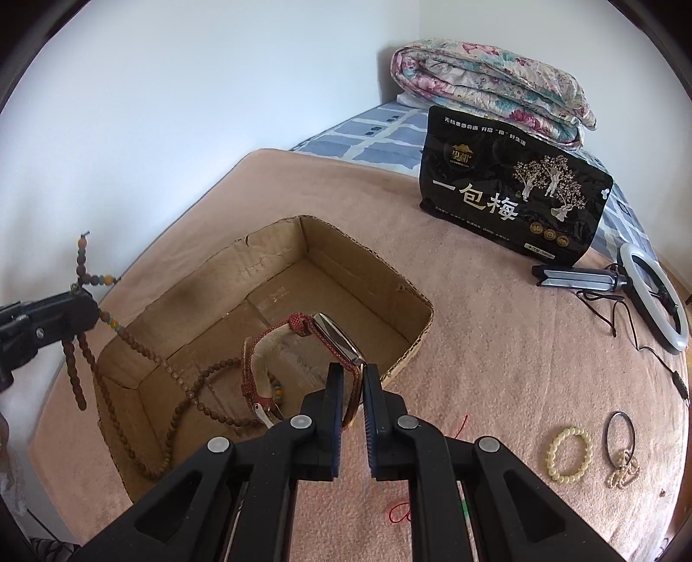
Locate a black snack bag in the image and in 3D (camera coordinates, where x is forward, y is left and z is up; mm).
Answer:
(514, 194), at (248, -194, 123)

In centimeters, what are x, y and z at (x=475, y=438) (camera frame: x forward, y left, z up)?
(17.8, -10.3, -11.3)

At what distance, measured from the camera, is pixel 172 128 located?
0.28 meters

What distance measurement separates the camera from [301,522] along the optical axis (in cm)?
14.5

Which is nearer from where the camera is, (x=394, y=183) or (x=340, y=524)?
(x=340, y=524)

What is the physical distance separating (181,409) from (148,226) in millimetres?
311

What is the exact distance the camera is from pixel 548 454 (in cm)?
15.5

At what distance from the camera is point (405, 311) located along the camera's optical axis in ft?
0.68

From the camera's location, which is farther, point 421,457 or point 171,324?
point 171,324

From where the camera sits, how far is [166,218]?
0.35 m

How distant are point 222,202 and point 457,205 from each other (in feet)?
1.16

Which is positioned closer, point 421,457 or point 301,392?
point 421,457

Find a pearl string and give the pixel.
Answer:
(623, 473)

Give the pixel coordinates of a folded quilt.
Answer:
[488,82]

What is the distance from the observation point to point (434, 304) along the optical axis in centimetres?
25.6

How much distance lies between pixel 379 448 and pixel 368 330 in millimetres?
165

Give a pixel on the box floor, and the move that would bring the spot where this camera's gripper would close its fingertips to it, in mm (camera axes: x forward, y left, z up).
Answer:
(207,380), offset (77, 126, -35)

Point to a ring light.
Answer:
(657,298)

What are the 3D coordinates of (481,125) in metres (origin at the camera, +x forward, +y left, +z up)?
(0.220, -0.147, 0.192)

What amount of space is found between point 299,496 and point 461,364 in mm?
176

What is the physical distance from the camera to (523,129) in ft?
2.04

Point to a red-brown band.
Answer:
(299, 324)

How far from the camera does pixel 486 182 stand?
0.851 ft
